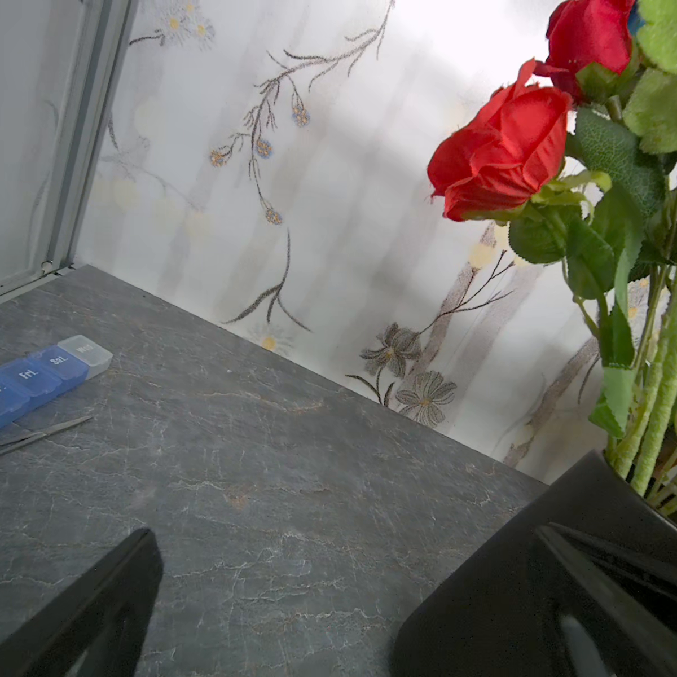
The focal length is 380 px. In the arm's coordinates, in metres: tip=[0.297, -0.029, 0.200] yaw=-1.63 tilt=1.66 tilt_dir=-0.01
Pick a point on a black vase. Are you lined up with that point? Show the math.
Black vase: pixel (470, 633)
Spot straight below the gripper: below the image
Gap right in the image ≈ 0.152 m
Gap up in the image ≈ 0.087 m
Image right, in the arm's axes = (cos(yaw), sin(yaw)) = (cos(-1.63), sin(-1.63)) = (-0.059, -0.998)
Image up, in the arm's axes = (-sin(yaw), cos(yaw)) = (0.998, -0.059)
Move = gap right · image right + gap up · image up = 0.152 · (-0.059, -0.998) + 0.087 · (0.998, -0.059) = (0.078, -0.157) m
New position = tip + move = (0.297, -0.029) + (0.078, -0.157) = (0.375, -0.186) m
Length of the move = √(0.078² + (-0.157)²) = 0.175 m
Lined up (within 0.02 m)? 0.175 ≥ 0.02, so no
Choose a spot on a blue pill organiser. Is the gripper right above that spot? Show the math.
Blue pill organiser: pixel (3, 393)
Spot straight below the gripper: below the image
Gap right in the image ≈ -0.187 m
Gap up in the image ≈ 0.172 m
Image right, in the arm's axes = (cos(yaw), sin(yaw)) = (cos(-1.63), sin(-1.63)) = (-0.059, -0.998)
Image up, in the arm's axes = (-sin(yaw), cos(yaw)) = (0.998, -0.059)
Move = gap right · image right + gap up · image up = -0.187 · (-0.059, -0.998) + 0.172 · (0.998, -0.059) = (0.183, 0.176) m
New position = tip + move = (0.297, -0.029) + (0.183, 0.176) = (0.480, 0.147) m
Length of the move = √(0.183² + 0.176²) = 0.254 m
Lined up (within 0.02 m)? 0.254 ≥ 0.02, so no
